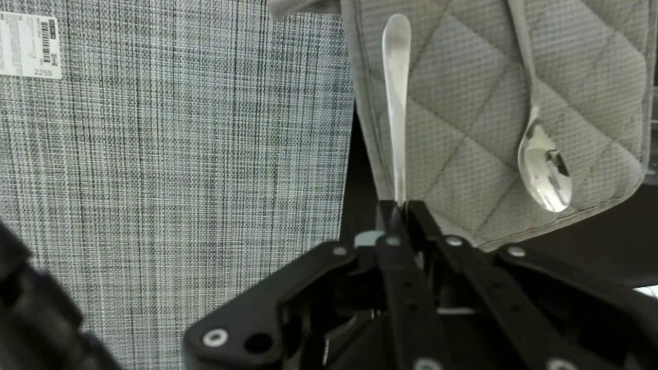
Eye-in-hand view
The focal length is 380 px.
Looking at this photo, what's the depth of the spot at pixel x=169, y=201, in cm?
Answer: 33.0 cm
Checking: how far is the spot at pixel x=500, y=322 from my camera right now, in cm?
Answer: 8.3 cm
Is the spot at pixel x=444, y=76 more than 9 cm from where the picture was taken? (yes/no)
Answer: yes
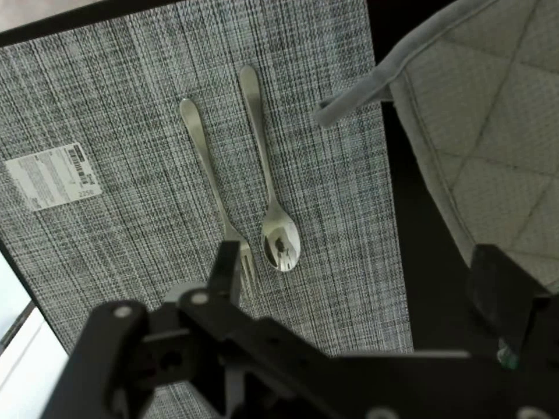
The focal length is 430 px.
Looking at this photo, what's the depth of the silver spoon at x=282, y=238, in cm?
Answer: 36.3 cm
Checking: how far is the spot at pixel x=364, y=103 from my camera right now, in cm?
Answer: 22.1 cm
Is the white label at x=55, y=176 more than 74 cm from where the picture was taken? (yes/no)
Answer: no
